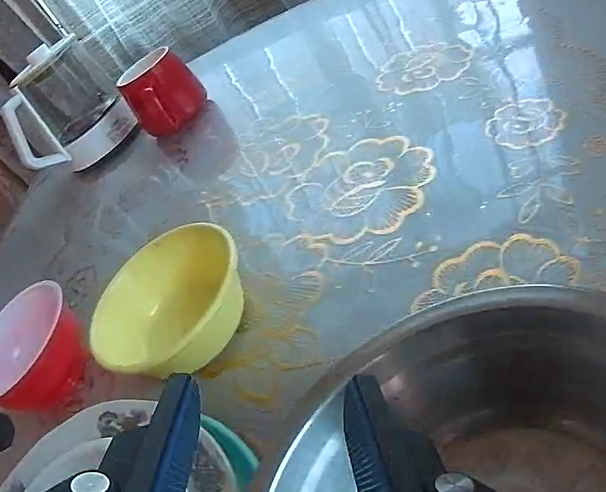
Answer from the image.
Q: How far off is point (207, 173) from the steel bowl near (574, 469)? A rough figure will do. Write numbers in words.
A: Forty centimetres
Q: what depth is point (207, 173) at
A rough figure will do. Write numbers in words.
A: Forty-eight centimetres
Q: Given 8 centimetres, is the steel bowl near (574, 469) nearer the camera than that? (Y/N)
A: N
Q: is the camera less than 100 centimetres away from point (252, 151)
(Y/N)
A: Y
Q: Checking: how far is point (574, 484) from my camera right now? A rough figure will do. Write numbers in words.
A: Seventeen centimetres
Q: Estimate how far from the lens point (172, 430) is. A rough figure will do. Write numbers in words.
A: Nine centimetres
